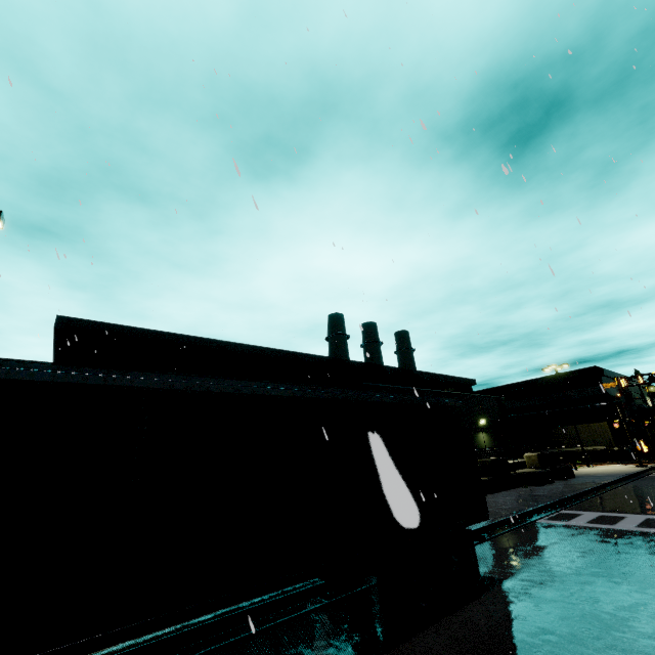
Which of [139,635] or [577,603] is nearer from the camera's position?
[139,635]

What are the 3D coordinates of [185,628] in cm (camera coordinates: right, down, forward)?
(-242, 514, 559)

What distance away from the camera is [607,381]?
42.9m

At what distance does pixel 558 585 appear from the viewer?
685cm

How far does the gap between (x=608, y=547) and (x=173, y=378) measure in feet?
39.7

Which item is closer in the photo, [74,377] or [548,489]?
[74,377]

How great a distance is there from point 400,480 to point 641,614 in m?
8.69

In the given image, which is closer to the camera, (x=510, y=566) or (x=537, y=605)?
(x=537, y=605)

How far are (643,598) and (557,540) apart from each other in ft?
14.2

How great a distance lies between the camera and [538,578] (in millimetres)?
7289

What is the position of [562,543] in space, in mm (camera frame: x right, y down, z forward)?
(6903, 6362, 9625)

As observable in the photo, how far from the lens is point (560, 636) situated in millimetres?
5082

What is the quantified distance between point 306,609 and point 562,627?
14.6 feet

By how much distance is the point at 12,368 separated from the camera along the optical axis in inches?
140

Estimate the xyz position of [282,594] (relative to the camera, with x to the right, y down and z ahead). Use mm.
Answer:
(-918, 5495, 6750)

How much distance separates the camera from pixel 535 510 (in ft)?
44.9

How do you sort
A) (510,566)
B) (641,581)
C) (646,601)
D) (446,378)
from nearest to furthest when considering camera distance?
(646,601)
(641,581)
(510,566)
(446,378)

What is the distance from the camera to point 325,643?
538 cm

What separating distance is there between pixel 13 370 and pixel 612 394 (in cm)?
5629

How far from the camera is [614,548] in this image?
351 inches

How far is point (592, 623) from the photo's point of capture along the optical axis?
536cm

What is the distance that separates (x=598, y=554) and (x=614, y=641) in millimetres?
4814

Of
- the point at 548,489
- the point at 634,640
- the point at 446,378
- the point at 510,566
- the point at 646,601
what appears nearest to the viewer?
the point at 634,640
